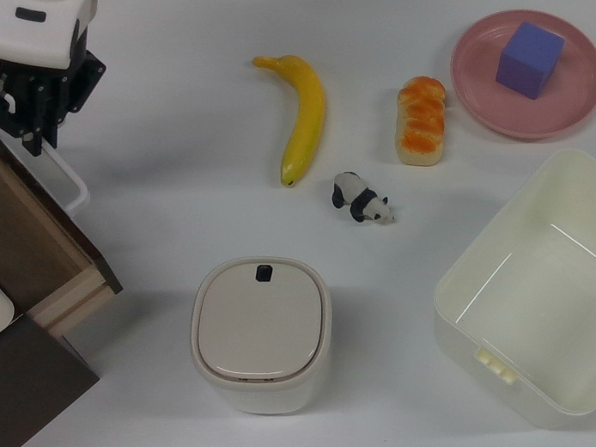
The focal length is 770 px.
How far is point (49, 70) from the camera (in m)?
0.664
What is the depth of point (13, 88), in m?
0.679
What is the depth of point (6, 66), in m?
0.664
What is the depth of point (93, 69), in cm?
74.9
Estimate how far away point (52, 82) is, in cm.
71.3
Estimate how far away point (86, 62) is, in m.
0.742
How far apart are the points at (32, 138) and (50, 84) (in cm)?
7.3
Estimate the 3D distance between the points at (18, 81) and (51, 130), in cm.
9.4
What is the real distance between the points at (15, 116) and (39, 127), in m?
0.023
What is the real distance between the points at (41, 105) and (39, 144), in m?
0.065
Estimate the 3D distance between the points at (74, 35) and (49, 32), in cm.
1.9
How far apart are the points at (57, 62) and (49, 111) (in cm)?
17.7
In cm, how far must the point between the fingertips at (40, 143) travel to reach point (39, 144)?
1.9
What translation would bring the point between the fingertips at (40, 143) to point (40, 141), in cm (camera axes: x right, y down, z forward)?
1.0, 0.0, -2.2
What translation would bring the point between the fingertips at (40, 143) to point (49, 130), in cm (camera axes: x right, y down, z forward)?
1.5, -1.2, -1.5
